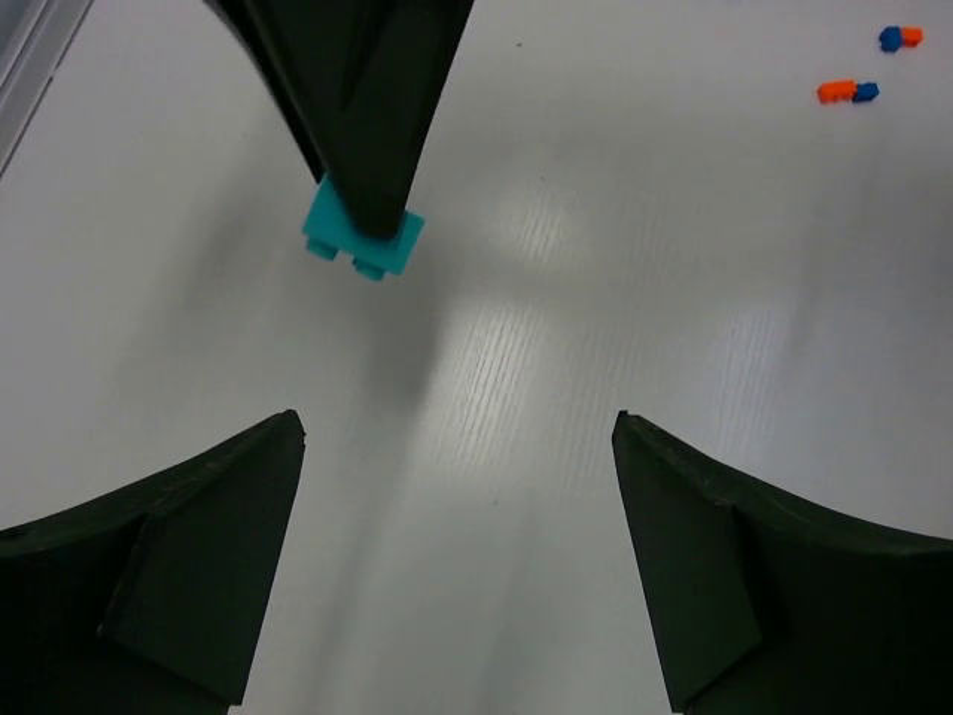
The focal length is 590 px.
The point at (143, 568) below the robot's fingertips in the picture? Yes.
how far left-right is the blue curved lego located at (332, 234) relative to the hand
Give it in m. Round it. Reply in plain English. Taken left-right from the claw, the blue curved lego located at (332, 234) is located 0.04 m to the left.
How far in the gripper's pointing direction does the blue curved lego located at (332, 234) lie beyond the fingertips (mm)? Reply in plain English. The axial distance from the jaws to the blue curved lego located at (332, 234) is 56 mm.
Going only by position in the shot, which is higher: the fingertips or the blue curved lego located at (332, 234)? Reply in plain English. In the shot, the blue curved lego located at (332, 234) appears higher than the fingertips.
